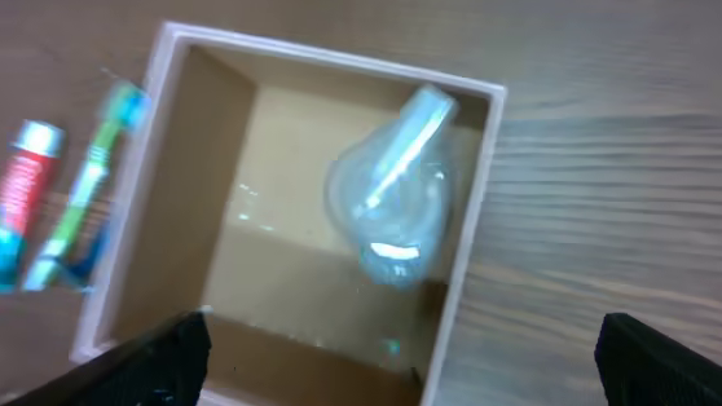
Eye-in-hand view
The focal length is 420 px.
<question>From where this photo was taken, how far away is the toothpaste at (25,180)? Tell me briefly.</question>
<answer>Looks like 13.5 inches.</answer>
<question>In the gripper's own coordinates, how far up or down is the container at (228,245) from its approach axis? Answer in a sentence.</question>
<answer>Move 4.2 inches down.</answer>
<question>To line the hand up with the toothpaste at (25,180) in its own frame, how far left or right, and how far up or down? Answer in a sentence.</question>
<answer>Go 12.1 inches left and 2.7 inches down.</answer>
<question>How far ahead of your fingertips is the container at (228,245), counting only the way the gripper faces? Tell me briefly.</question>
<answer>Still 8.0 inches.</answer>
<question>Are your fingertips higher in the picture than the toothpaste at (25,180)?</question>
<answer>No.</answer>
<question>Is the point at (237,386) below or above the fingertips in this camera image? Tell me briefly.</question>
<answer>In the camera image, the point at (237,386) is below the fingertips.</answer>
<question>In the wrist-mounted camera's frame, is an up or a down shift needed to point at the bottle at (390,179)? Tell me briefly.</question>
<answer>Should be up.</answer>
